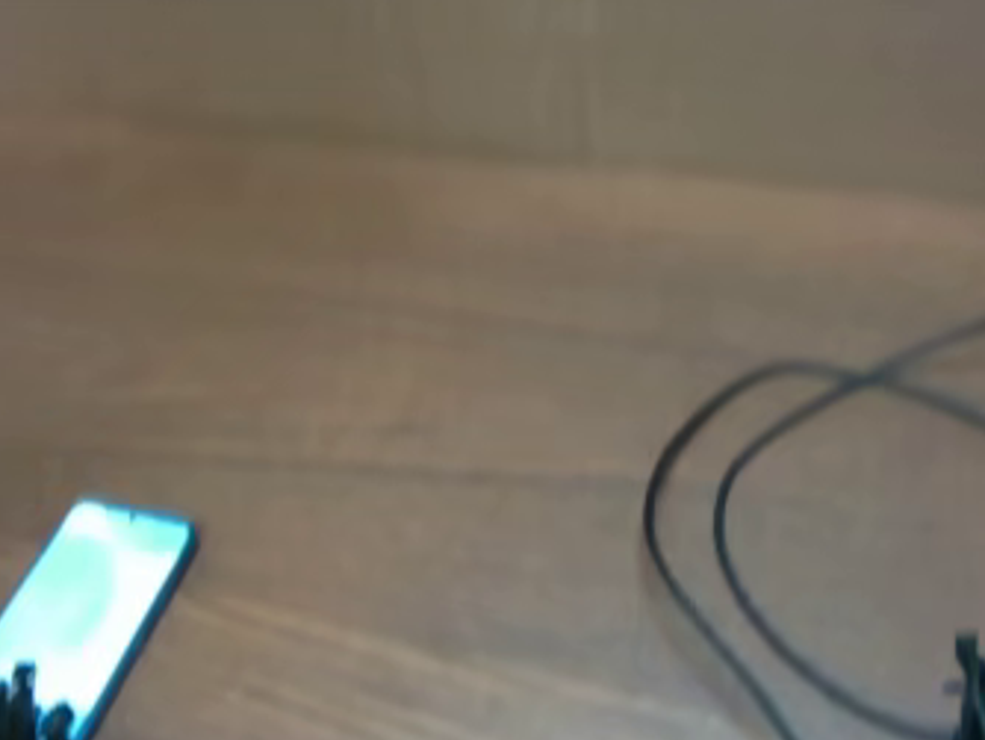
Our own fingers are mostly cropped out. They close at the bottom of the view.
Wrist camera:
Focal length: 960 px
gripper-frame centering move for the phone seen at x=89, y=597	left 20.1 cm, down 22.2 cm
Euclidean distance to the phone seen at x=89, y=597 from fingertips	42.5 cm
